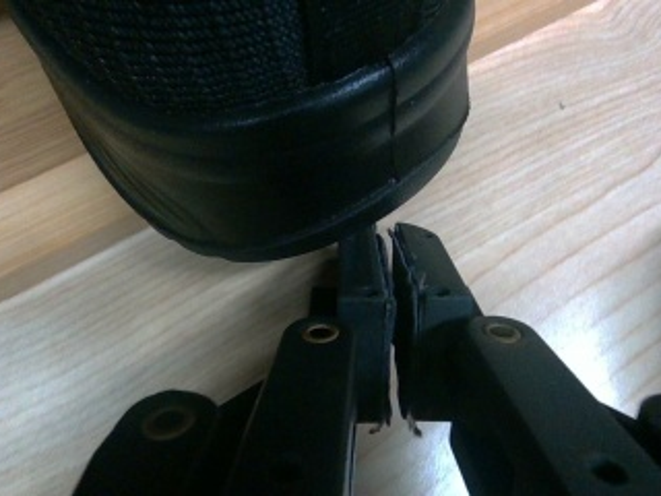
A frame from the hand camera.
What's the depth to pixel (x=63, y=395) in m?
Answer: 0.105
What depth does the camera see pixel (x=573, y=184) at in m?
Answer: 0.125
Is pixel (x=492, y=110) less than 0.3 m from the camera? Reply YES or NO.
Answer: YES
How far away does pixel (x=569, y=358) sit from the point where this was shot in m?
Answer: 0.110
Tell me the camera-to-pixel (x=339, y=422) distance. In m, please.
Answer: 0.056
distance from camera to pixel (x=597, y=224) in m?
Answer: 0.122
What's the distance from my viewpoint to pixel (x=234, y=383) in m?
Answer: 0.106
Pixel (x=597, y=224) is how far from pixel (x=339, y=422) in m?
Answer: 0.102
